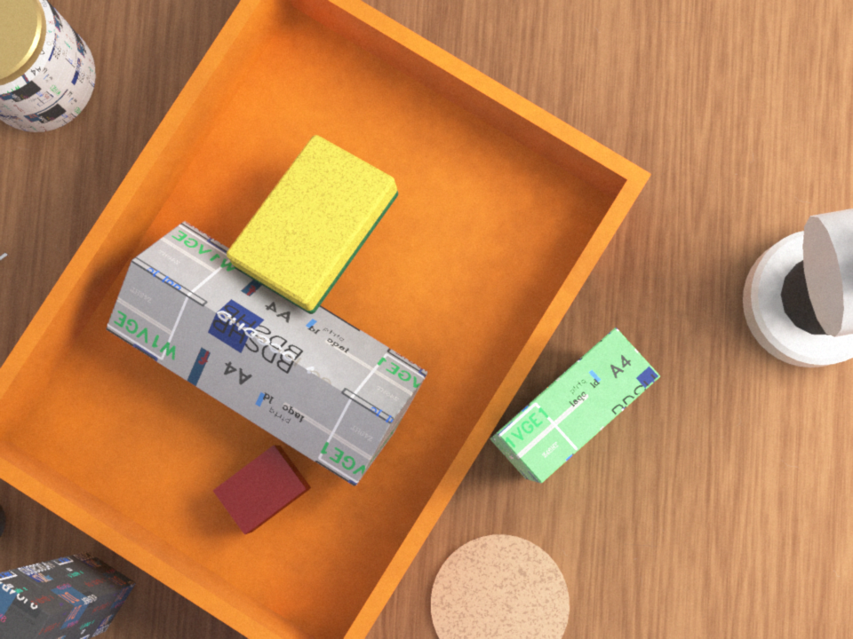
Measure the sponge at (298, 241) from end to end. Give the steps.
Physical size ~ 10.8 cm
Opposite edges: (266, 288), (358, 158)
Size in pixels = sqrt((358 - 266)**2 + (288 - 158)**2) = 159 px
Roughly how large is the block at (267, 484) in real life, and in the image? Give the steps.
Physical size ~ 5.4 cm
Opposite edges: (229, 513), (293, 465)
Size in pixels = sqrt((293 - 229)**2 + (513 - 465)**2) = 80 px
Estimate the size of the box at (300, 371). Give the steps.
Physical size ~ 20.4 cm
Opposite edges: (130, 266), (394, 430)
Size in pixels = sqrt((394 - 130)**2 + (430 - 266)**2) = 311 px
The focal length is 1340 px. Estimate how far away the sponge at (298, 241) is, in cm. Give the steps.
Distance = focal length * physical size / size in pixels = 1340 * 10.8 / 159 = 91.0 cm
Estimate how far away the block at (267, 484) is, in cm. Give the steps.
Distance = focal length * physical size / size in pixels = 1340 * 5.4 / 80 = 90.5 cm
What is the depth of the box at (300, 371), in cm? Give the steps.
Distance = focal length * physical size / size in pixels = 1340 * 20.4 / 311 = 87.9 cm
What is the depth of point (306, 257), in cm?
88.9
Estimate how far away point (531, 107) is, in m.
0.903
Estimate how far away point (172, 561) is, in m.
0.898
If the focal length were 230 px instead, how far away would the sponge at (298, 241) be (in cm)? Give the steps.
Distance = focal length * physical size / size in pixels = 230 * 10.8 / 159 = 15.6 cm
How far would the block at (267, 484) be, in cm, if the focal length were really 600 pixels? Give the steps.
Distance = focal length * physical size / size in pixels = 600 * 5.4 / 80 = 40.5 cm
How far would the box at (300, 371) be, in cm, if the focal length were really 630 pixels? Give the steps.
Distance = focal length * physical size / size in pixels = 630 * 20.4 / 311 = 41.3 cm
